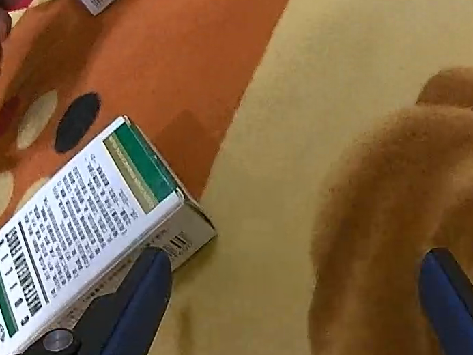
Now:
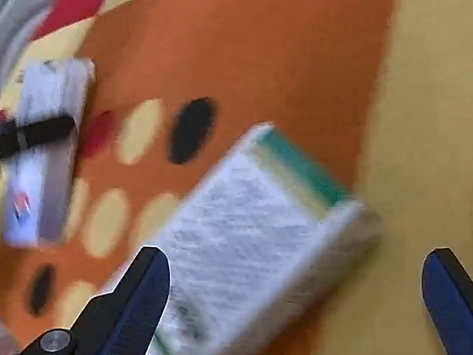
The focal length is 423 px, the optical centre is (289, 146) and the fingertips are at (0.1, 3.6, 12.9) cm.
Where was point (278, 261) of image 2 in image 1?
[106, 243]
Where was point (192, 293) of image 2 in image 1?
[38, 266]
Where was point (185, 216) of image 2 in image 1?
[44, 196]
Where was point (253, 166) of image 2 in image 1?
[104, 155]
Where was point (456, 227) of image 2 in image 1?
[289, 233]
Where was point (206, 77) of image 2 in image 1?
[100, 73]
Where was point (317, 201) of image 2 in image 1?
[147, 192]
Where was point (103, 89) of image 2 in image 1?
[16, 76]
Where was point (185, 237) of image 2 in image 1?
[41, 215]
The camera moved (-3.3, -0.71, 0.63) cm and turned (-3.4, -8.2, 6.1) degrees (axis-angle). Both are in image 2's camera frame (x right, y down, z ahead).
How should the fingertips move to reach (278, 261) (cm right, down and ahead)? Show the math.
In image 1: (106, 243)
Lens distortion: too large to triangulate
Depth ~ 12.5 cm
Right of the camera = (x - centre x) * depth / focal length = (278 - 289) * 12.5 / 423 = -0.3 cm
Down from the camera = (y - centre y) * depth / focal length = (261 - 146) * 12.5 / 423 = 3.4 cm
From the fingertips = (right, down, depth) - fingertips = (-0.3, 3.4, 12.5) - (0.1, 3.6, 12.9) = (-0.4, -0.2, -0.4) cm
Between the fingers? yes
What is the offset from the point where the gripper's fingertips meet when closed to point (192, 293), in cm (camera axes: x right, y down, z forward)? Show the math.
In image 1: (38, 266)
Lens distortion: too large to triangulate
Depth ~ 13.2 cm
Right of the camera ~ -3.2 cm
Down from the camera ~ 4.9 cm
From the fingertips = (right, down, depth) - fingertips = (-3.2, 4.9, 13.2) - (0.1, 3.6, 12.9) = (-3.3, 1.3, 0.3) cm
Between the fingers? maybe
